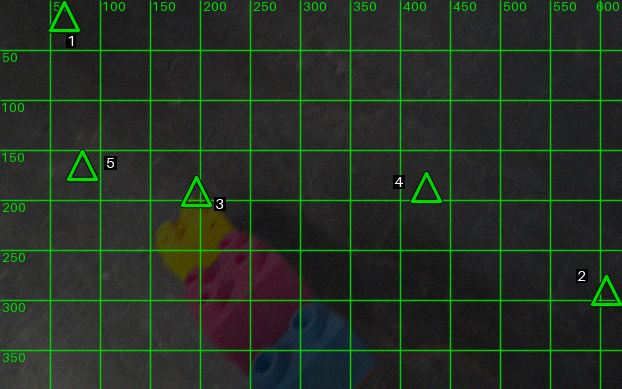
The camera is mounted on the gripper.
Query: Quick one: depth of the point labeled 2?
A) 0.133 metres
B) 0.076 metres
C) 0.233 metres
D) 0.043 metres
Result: C
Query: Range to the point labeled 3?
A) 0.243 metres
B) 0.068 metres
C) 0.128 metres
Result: A
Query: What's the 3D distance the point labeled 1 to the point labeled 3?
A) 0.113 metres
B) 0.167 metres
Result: B
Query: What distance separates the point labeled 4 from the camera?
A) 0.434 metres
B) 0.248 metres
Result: B
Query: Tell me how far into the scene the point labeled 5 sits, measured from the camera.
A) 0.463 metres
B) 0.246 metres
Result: B
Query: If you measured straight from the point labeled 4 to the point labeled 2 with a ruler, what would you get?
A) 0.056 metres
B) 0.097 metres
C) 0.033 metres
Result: B
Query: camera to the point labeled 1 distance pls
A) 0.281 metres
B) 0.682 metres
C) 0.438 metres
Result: A
